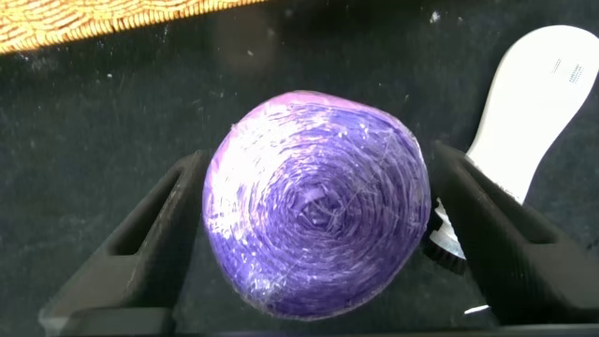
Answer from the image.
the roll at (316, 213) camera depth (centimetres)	7.7
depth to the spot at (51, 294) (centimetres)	18.8
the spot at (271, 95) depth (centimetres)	18.3
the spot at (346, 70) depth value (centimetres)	18.3
